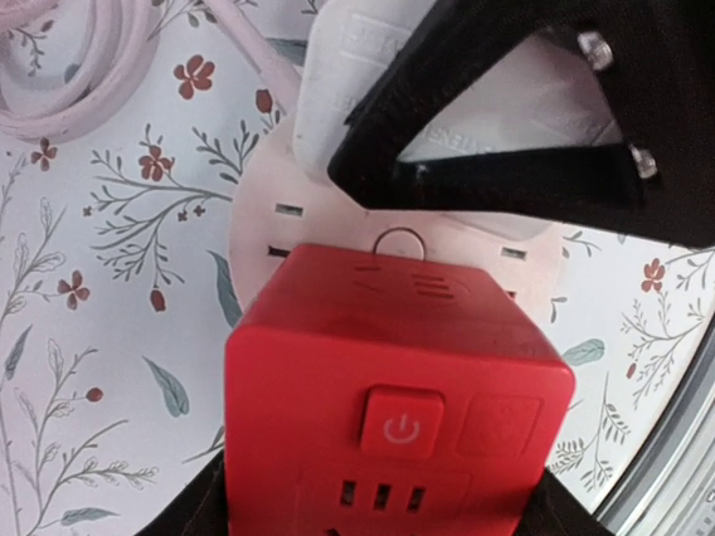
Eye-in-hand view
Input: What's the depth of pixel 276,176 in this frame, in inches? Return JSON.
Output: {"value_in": 4.5}
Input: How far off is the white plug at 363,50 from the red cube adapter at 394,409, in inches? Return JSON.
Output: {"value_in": 2.4}
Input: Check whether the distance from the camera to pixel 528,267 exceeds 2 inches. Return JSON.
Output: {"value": true}
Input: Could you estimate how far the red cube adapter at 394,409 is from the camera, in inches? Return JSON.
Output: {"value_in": 2.4}
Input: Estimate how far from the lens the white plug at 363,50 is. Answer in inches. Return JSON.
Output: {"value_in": 2.7}
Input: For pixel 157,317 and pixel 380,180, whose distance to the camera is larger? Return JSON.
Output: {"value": "pixel 157,317"}
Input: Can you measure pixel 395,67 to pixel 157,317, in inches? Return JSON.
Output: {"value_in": 5.0}
